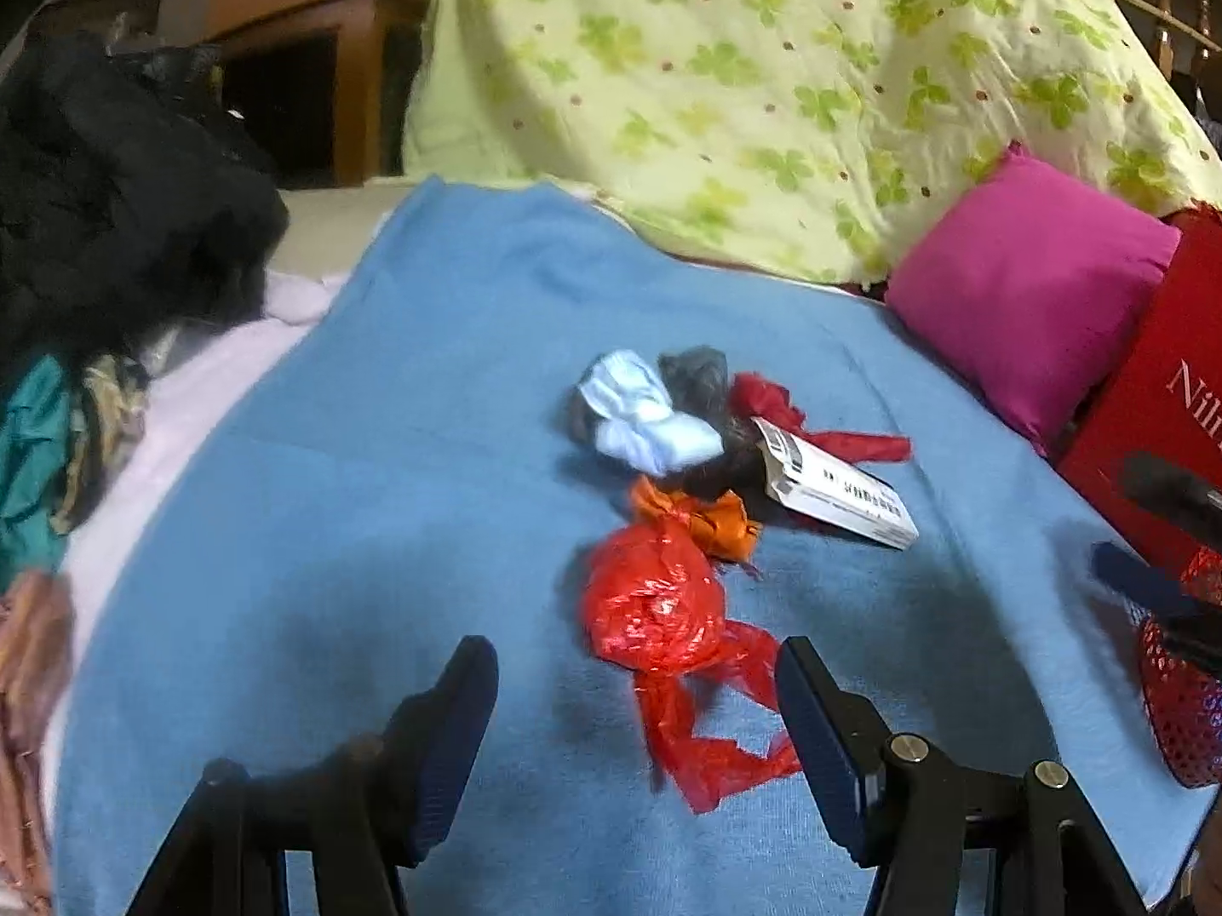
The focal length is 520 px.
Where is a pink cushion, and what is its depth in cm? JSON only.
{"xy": [1033, 282], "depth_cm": 39.3}
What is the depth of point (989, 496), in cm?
34.2
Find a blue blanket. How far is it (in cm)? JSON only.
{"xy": [394, 497], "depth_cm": 26.6}
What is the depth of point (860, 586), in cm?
26.3
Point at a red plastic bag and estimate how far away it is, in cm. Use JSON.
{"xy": [655, 620], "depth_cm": 19.5}
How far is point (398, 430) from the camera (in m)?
0.31
